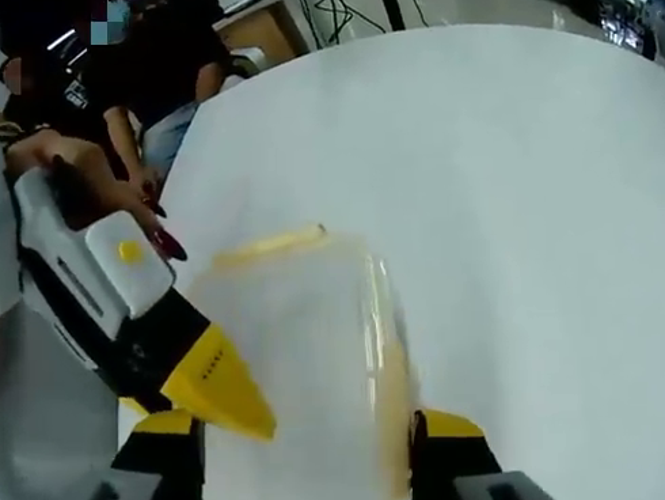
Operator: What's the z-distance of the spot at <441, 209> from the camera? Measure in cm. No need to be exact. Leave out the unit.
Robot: 20
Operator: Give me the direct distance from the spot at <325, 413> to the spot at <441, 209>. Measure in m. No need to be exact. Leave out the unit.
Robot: 0.17
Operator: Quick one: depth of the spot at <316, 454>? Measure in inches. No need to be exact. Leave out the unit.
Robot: 6
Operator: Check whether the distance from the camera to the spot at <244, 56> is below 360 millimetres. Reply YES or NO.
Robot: NO
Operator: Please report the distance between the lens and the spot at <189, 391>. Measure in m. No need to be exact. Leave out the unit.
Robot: 0.07
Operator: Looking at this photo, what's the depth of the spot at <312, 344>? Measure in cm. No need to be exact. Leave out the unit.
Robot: 19
